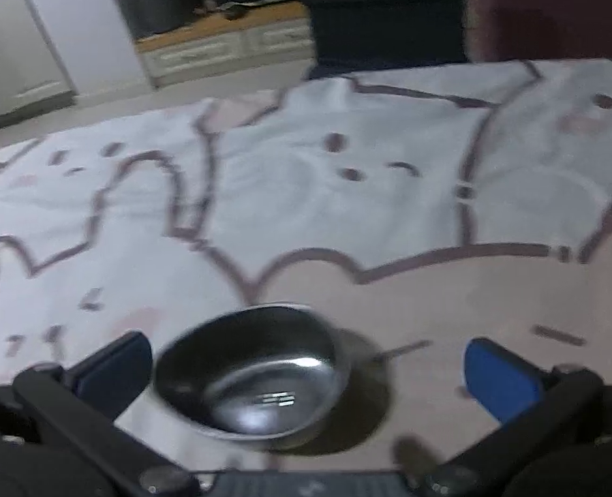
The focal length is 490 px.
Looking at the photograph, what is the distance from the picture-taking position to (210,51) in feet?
6.649

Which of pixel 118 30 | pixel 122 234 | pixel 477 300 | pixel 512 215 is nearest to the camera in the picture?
pixel 477 300

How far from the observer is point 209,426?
256 mm

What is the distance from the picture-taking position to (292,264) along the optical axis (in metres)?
0.363

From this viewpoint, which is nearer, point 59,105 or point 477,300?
point 477,300

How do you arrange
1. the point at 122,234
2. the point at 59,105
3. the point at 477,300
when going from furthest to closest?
the point at 59,105
the point at 122,234
the point at 477,300

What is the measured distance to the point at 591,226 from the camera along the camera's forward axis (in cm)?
32.1

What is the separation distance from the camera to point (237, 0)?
6.316ft

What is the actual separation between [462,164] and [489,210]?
0.183 feet

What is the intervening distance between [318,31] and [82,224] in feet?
2.762

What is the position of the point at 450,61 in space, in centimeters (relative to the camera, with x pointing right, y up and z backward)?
(35.0, 45.0, -107.8)

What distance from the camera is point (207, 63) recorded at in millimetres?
2079

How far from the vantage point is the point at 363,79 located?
1.631 feet

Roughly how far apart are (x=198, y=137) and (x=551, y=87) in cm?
37.2

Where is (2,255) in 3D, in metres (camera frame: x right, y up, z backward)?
(-0.325, -0.010, -0.449)

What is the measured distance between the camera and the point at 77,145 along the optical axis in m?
0.549

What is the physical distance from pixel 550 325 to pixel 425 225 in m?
0.121

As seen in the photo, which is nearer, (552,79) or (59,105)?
(552,79)

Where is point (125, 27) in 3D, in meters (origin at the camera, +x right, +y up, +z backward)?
(-0.821, 0.991, -1.928)

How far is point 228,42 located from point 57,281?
184.7 cm

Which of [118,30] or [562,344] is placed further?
[118,30]

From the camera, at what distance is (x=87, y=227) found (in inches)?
17.47

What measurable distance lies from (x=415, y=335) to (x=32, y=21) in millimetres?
2420
